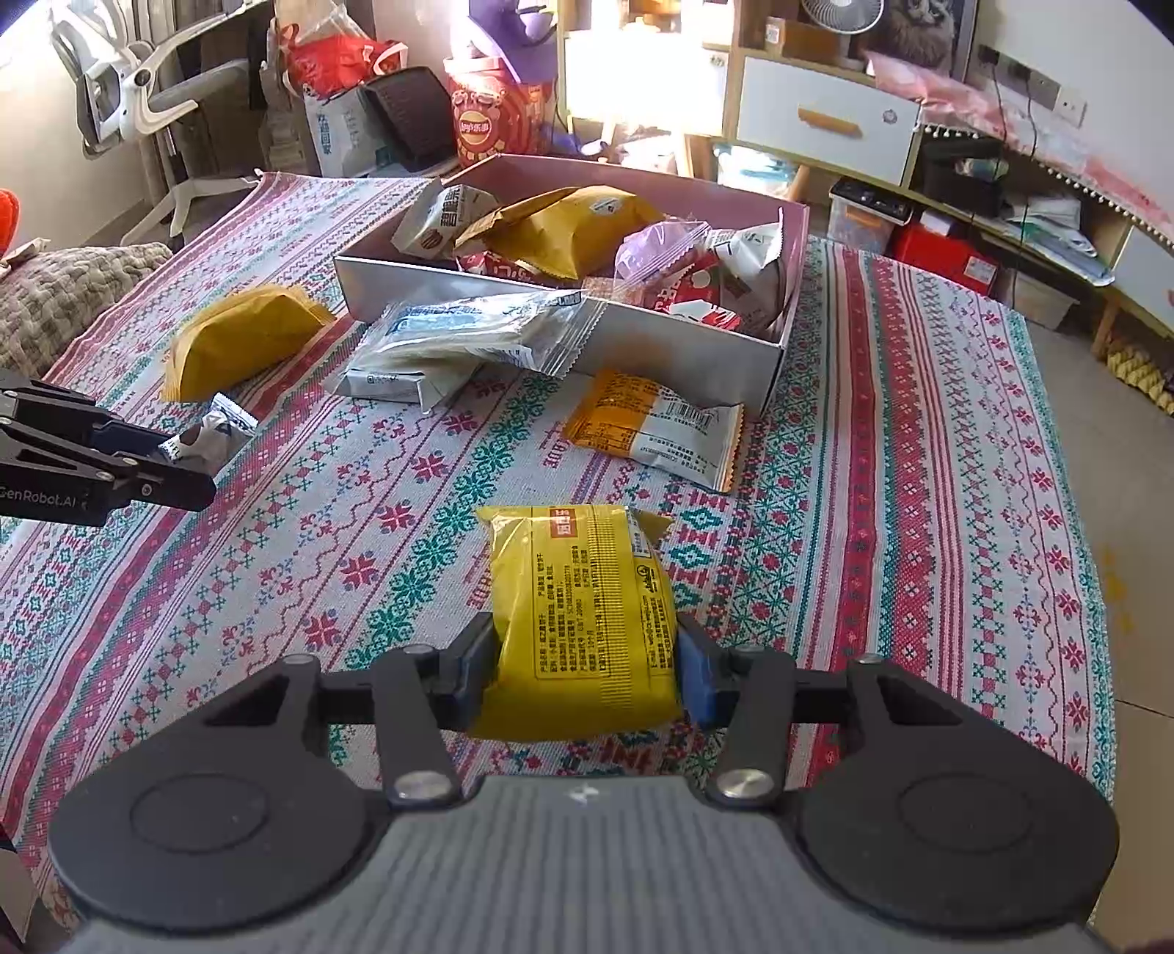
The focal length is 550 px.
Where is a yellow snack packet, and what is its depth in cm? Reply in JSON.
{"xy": [588, 610], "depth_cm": 12.8}
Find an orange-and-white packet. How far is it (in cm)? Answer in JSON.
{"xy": [661, 426], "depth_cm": 23.1}
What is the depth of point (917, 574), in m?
0.20
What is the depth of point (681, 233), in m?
0.24
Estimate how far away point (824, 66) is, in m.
0.73
